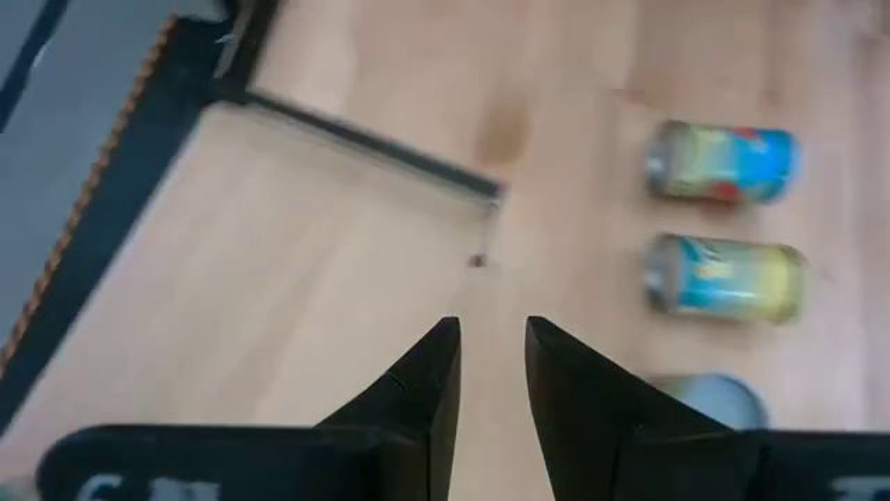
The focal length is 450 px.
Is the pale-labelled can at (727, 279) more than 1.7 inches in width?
Yes.

